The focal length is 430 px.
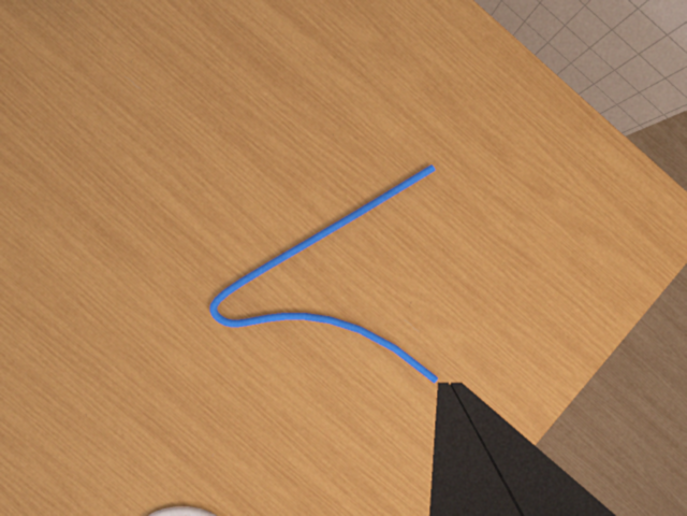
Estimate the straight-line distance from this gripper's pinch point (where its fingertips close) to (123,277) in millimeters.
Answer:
332

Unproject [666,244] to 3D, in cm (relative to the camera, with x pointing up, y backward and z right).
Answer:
(1.2, -38.7, 28.8)

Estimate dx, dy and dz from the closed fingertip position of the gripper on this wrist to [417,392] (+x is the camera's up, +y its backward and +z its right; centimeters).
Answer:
(-7.9, -26.2, 3.6)

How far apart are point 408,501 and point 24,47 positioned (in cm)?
50.7

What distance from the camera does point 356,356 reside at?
0.375m

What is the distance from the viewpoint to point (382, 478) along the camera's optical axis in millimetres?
375

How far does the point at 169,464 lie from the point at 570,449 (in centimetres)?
124.4

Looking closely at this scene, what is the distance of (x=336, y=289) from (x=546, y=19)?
610mm

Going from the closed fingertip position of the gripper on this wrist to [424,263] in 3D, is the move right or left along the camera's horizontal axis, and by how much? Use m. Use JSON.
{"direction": "right", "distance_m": 0.043}

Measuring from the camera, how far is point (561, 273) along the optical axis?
1.257 ft

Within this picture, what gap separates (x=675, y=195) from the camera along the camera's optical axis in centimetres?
38.8

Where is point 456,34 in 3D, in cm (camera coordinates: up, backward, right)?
(19.6, -38.2, 10.0)

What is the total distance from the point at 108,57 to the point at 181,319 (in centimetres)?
23.2

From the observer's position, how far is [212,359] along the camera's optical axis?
37.0cm

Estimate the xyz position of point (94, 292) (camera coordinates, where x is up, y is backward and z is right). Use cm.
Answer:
(-3.0, -36.7, -21.0)

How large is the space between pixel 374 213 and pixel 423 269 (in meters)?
0.065

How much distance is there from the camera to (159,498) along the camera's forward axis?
1.204ft

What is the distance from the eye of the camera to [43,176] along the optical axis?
0.366 metres

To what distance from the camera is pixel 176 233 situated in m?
0.370

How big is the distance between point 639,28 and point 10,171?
0.760 metres

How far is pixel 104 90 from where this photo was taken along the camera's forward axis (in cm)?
36.9

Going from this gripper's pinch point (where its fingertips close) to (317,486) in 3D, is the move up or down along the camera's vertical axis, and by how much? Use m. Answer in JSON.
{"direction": "down", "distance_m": 0.158}
